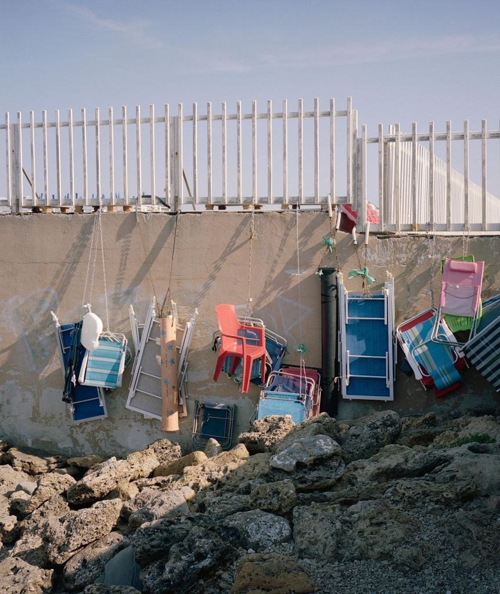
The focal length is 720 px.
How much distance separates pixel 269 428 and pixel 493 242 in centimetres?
348

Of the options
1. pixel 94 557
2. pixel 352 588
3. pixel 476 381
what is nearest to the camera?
pixel 352 588

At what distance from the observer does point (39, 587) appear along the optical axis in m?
6.25

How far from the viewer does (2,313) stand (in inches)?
409

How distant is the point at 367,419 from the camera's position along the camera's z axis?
324 inches

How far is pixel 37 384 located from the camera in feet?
33.6

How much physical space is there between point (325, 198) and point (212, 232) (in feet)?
5.03

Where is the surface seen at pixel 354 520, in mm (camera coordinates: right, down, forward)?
(851, 1823, 5883)

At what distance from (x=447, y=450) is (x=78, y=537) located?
3.57m

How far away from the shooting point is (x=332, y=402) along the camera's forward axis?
8961 mm

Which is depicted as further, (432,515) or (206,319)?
(206,319)

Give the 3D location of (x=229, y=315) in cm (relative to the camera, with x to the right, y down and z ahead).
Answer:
(-26, 23, 908)

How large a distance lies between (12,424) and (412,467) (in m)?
6.13

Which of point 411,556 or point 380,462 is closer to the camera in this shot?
point 411,556

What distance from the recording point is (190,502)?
7.01m

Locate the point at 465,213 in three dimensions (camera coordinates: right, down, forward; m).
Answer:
(2.59, -1.01, 8.67)

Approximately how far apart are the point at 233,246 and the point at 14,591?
16.1 feet

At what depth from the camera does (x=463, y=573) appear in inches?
199

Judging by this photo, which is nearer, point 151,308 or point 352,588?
point 352,588

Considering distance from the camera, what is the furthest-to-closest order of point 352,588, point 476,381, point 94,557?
point 476,381
point 94,557
point 352,588

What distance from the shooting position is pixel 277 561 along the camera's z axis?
203 inches

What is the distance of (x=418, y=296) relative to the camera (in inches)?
348

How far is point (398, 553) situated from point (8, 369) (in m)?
6.89
